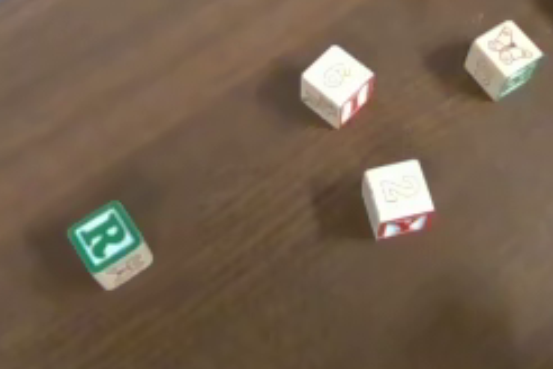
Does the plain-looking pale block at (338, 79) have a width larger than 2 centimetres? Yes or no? Yes.
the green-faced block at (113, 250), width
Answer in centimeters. 3 centimetres wide.
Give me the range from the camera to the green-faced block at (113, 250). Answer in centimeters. I'd say 37 centimetres.
